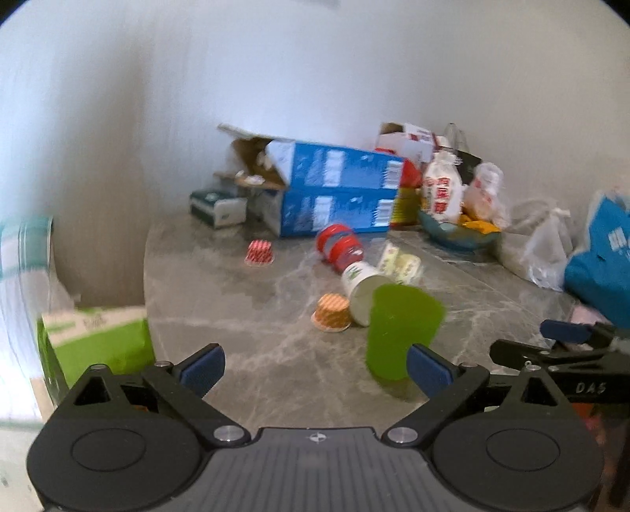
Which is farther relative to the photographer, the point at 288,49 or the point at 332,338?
the point at 288,49

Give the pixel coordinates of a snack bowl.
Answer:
(459,232)

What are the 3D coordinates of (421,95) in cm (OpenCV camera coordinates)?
(41.6, -71.9, 92.7)

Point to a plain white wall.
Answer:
[315, 79]

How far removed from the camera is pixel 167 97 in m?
0.553

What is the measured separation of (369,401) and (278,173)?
51.3cm

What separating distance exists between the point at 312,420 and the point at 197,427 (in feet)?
0.645

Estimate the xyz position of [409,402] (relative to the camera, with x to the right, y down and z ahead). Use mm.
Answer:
(93, 121, 261)

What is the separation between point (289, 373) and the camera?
0.284m

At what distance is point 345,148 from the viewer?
582 mm

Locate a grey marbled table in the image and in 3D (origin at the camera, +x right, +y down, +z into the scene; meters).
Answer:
[219, 316], at (-0.118, 0.045, 0.353)

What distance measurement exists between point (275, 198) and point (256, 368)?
418 millimetres

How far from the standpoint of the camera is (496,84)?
793 millimetres

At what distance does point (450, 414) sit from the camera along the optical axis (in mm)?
65

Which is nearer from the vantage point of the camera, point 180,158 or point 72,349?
point 72,349

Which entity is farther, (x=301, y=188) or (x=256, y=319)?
(x=301, y=188)

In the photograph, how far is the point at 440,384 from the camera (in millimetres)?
105

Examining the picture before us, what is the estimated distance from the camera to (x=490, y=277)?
0.568 m

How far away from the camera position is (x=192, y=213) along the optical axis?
708 mm

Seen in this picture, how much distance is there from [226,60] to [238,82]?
76mm
